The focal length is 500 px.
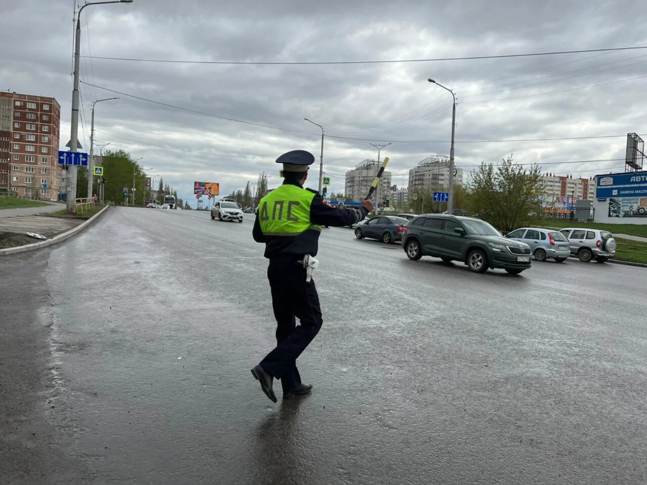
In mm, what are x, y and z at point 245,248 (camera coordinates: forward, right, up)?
(17125, -2675, -199)

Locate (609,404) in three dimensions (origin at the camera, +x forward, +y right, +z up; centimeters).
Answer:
(438, 251, -142)

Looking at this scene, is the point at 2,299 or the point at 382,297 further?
the point at 382,297

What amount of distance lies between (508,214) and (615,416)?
32.0 m

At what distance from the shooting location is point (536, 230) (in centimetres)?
2284

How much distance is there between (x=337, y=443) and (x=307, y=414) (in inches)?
20.4

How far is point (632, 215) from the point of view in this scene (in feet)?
167

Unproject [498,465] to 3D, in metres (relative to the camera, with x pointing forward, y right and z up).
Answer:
(3.21, 1.12, -1.43)

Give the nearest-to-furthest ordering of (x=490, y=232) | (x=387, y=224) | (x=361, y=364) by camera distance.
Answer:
1. (x=361, y=364)
2. (x=490, y=232)
3. (x=387, y=224)

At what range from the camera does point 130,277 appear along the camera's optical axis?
9977 mm

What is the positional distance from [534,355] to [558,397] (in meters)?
1.41

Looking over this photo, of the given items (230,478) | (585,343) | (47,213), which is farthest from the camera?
(47,213)

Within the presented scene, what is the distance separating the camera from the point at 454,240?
15.7 m

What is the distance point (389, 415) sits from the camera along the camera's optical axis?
155 inches

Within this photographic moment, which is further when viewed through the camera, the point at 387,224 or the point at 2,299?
the point at 387,224

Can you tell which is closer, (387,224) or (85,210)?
(387,224)

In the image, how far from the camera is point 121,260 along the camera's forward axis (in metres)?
12.6

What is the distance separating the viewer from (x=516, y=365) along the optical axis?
17.8 ft

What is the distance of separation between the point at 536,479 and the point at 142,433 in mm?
2580

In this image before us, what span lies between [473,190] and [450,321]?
30.5m

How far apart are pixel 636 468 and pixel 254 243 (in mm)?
16560

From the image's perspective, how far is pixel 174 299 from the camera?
8.05m

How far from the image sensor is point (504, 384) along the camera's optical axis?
4793mm
